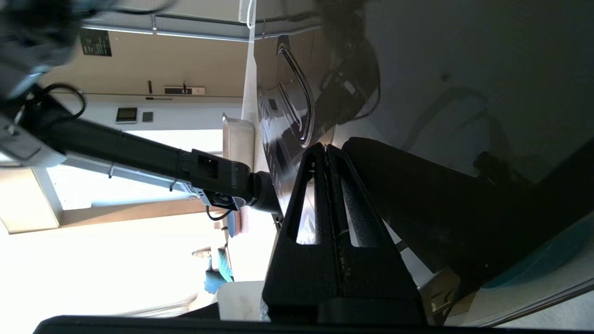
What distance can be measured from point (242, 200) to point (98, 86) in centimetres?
212.2

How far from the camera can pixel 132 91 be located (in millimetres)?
2186

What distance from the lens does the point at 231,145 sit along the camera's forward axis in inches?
39.60

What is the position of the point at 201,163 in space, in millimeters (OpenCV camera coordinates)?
(-173, -8, 539)

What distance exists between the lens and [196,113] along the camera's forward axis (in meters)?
2.20

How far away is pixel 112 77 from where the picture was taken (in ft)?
6.88

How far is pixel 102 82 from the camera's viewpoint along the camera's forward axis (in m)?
2.10

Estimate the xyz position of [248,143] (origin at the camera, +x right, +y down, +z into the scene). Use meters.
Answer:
(-0.172, -0.085, 1.031)

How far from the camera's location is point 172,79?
2194 millimetres

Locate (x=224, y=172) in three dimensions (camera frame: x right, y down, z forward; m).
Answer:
(-0.137, 0.007, 0.559)

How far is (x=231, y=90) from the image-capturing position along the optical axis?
2.35m

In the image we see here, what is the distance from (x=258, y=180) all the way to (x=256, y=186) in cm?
1.3

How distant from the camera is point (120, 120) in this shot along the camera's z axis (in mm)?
2044

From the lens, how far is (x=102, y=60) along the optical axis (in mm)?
2013
